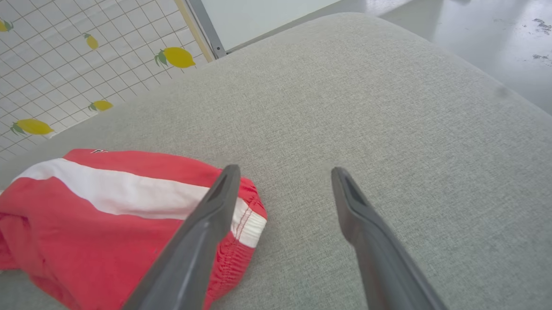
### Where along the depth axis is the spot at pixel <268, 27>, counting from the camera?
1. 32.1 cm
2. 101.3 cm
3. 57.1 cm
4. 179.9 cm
2

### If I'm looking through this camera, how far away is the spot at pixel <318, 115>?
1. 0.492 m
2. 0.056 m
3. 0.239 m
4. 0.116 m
3

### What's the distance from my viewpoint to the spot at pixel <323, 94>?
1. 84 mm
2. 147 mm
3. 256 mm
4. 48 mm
3

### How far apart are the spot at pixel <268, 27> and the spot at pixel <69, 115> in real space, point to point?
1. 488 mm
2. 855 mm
2

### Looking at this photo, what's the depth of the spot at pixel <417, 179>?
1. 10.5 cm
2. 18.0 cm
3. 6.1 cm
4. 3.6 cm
2

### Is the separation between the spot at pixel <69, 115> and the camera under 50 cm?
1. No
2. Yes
1

